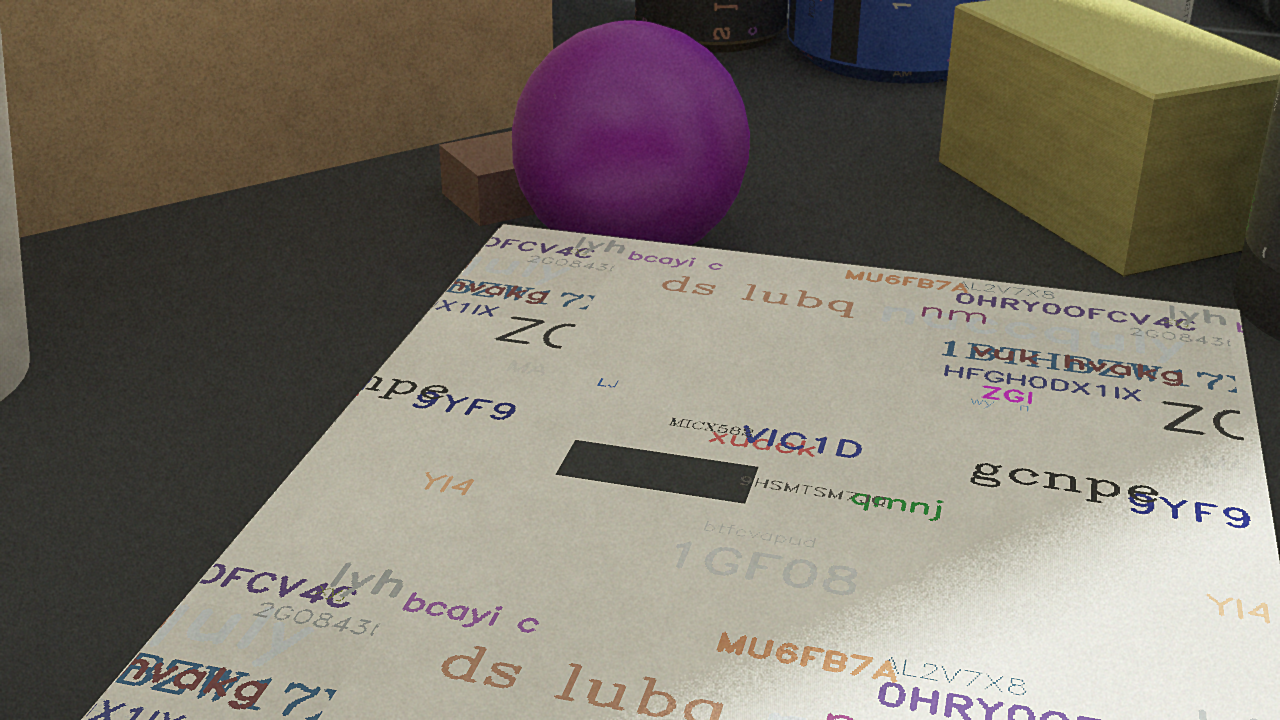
Which would the camera see as farther away: pixel (877, 388) or the block at (1109, 126)?
I think the block at (1109, 126).
Which one is closer up, pixel (941, 607) or the ball at (631, 135)?
Pixel (941, 607) is the nearer one.
For pixel (1090, 713) and pixel (1247, 536), whose distance to the camera is larger?
Pixel (1247, 536) is further.
What depth would a depth sensor at the camera report for pixel (181, 625), in centimetres?
The camera is 22.1 centimetres from pixel (181, 625).
please estimate depth for pixel (1123, 628)
Answer in centimetres.
Depth: 22.2 centimetres.
Compute the depth of pixel (624, 526) in camera coordinates. Answer in centimetres.
I'd say 24.3 centimetres.
